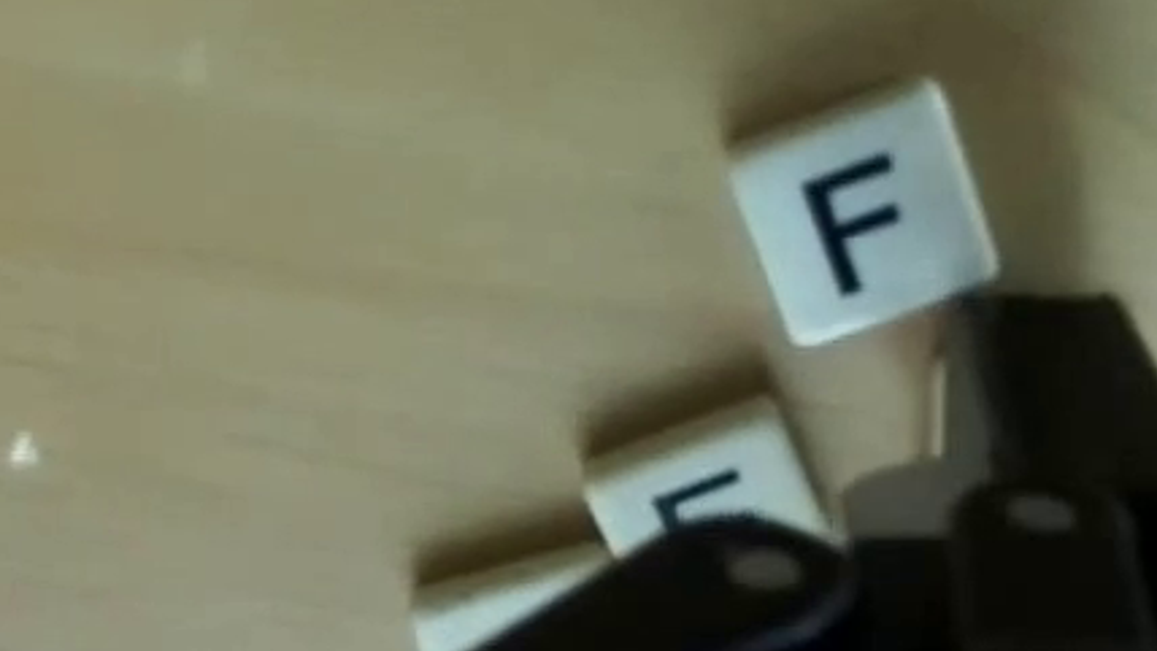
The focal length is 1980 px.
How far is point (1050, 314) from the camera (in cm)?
16.3
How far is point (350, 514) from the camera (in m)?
0.177
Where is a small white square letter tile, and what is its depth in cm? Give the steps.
Location: (698, 474)
Opposite edges: (604, 534), (800, 463)
Size in the image = √((800 - 604)² + (534 - 463)²) = 208 px
Real size ≈ 1.9 cm
Distance = focal length · real size / size in the image = 1980 · 1.9 / 208 = 18.1 cm
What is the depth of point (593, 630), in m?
0.114
